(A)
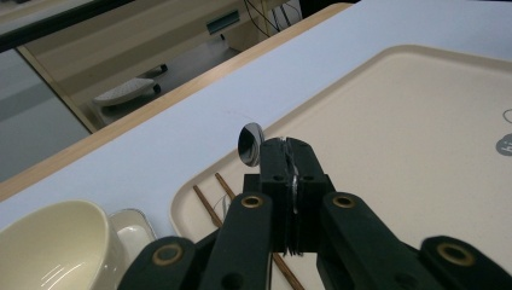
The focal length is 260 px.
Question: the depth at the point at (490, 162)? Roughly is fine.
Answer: It's about 22 cm away.

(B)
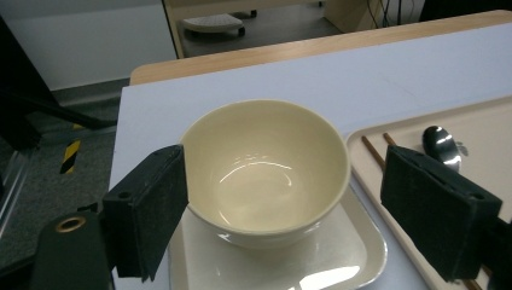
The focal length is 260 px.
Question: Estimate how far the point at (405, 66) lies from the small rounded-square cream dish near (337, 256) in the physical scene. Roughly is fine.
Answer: About 32 cm, straight-line.

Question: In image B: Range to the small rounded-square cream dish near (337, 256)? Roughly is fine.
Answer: Maybe 19 cm.

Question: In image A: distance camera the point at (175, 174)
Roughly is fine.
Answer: Close to 30 cm.

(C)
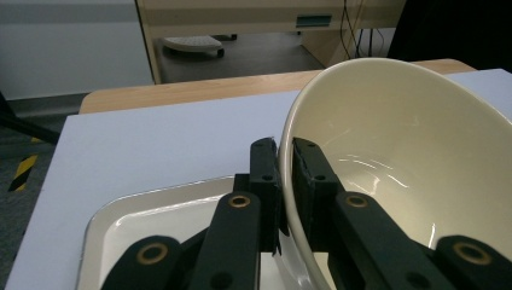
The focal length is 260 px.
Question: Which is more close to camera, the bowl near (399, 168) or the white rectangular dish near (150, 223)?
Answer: The bowl sits closer.

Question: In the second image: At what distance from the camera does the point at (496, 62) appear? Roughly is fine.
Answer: Its depth is about 38 cm.

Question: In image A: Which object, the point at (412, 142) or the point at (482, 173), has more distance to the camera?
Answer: Probably the point at (412, 142).

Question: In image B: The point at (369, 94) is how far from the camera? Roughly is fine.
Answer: It's roughly 34 cm from the lens.

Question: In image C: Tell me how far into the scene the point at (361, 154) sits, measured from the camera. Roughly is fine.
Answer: Around 14 cm.

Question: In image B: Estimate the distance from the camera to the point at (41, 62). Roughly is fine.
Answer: 120 cm, roughly.

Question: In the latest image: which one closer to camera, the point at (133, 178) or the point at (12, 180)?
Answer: The point at (133, 178) is closer.

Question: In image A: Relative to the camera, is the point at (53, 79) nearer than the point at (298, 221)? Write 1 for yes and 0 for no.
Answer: 0

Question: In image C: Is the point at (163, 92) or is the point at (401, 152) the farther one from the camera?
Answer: The point at (163, 92), by depth.

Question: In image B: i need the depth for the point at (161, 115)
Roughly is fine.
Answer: It's roughly 32 cm from the lens.

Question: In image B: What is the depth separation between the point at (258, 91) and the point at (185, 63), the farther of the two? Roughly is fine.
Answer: The point at (185, 63) is farther by 9 cm.

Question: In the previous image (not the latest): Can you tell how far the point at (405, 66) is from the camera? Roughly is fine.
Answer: That's 38 cm.

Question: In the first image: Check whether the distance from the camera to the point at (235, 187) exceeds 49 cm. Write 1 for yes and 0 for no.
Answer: 0

